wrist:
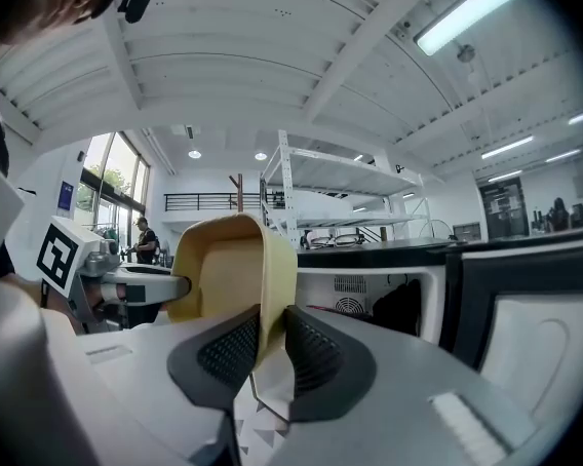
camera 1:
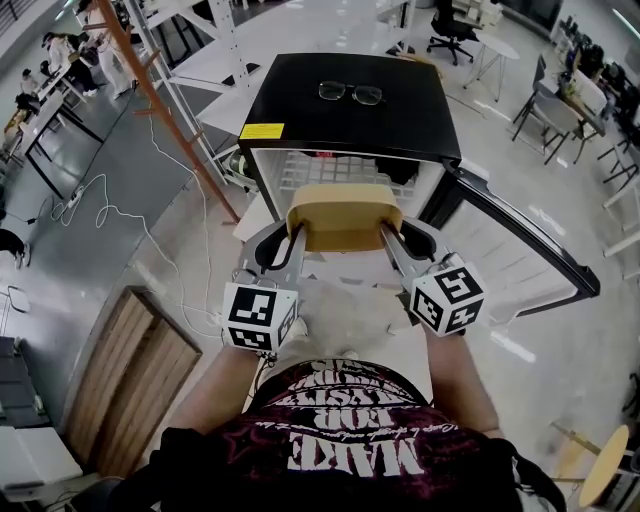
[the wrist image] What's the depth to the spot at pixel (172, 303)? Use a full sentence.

The spot at pixel (172, 303) sits 15cm from the camera.

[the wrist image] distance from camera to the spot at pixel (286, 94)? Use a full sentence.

The z-distance from the camera to the spot at pixel (286, 94) is 139cm.

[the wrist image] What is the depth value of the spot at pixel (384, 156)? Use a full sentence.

The scene depth at the spot at pixel (384, 156) is 219cm.

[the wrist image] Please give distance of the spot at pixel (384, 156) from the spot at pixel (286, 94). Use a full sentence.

The distance from the spot at pixel (384, 156) to the spot at pixel (286, 94) is 178cm.

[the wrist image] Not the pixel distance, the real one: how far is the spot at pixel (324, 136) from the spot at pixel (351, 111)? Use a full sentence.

The straight-line distance between the spot at pixel (324, 136) and the spot at pixel (351, 111) is 51cm.

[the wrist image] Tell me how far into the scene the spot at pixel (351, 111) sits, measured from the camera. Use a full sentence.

The z-distance from the camera to the spot at pixel (351, 111) is 168cm.

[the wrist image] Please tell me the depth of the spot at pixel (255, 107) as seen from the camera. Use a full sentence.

The camera sees the spot at pixel (255, 107) at a depth of 141cm.

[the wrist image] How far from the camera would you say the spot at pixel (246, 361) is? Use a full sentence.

Looking through the camera, the spot at pixel (246, 361) is about 8cm away.

